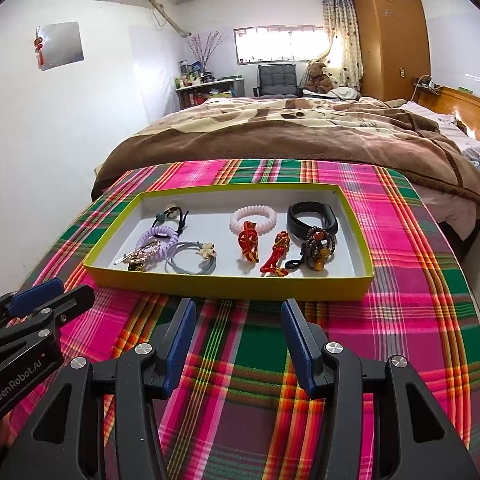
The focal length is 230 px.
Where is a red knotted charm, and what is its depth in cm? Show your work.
Location: (247, 237)
Edge pixels: (247, 220), (248, 260)
Size in pixels = sqrt((248 - 247)**2 + (260 - 220)**2) = 40 px
True size ~ 4.0 cm
Depth = focal length * true size / size in pixels = 230 * 4.0 / 40 = 23.0 cm
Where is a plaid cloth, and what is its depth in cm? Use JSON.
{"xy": [239, 417], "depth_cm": 12.1}
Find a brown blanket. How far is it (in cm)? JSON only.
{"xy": [364, 130], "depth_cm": 76.0}
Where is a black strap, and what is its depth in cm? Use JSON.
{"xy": [298, 229], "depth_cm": 23.1}
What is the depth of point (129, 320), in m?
0.188
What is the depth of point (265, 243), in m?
0.240
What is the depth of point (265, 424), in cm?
11.5
